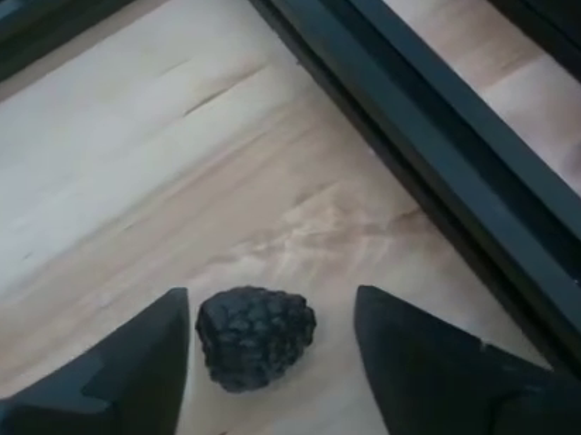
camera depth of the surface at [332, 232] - 121mm
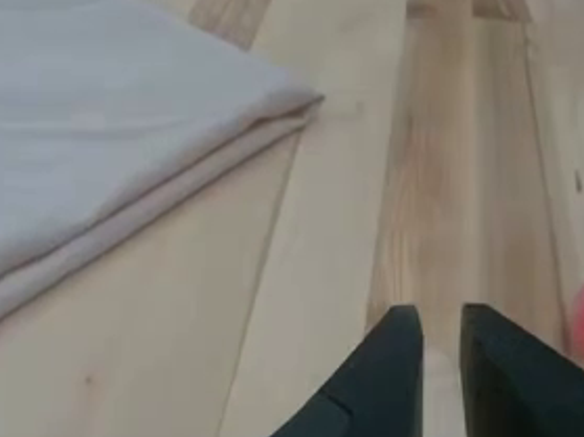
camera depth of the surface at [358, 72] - 380mm
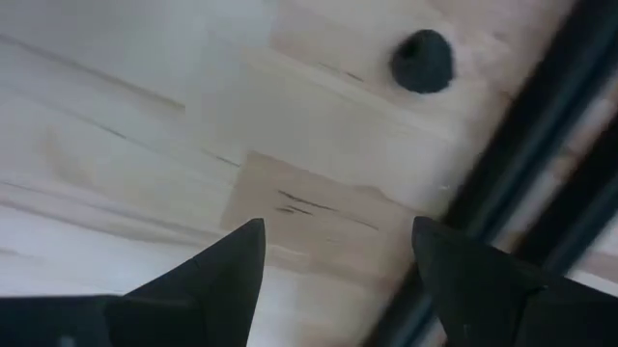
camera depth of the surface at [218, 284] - 66mm
